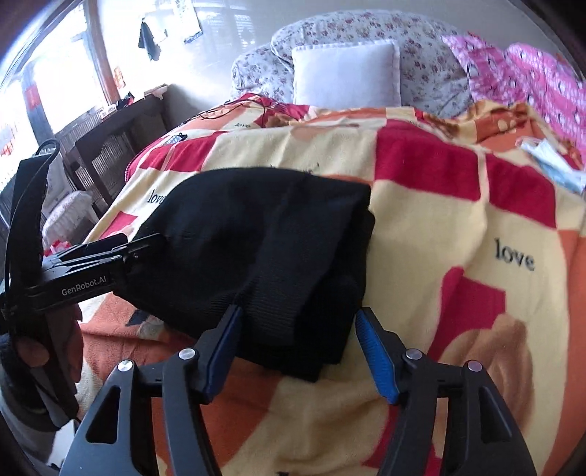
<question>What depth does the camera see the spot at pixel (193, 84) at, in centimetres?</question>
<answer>roughly 118.2 centimetres</answer>
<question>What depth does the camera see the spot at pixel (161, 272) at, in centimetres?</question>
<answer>roughly 14.5 centimetres</answer>
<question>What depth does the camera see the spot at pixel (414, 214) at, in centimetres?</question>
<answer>roughly 18.8 centimetres</answer>
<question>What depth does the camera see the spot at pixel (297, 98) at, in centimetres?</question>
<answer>roughly 65.0 centimetres</answer>
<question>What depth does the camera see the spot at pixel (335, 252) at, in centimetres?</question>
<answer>roughly 12.5 centimetres</answer>
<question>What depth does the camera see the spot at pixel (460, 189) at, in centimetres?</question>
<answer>roughly 17.8 centimetres</answer>
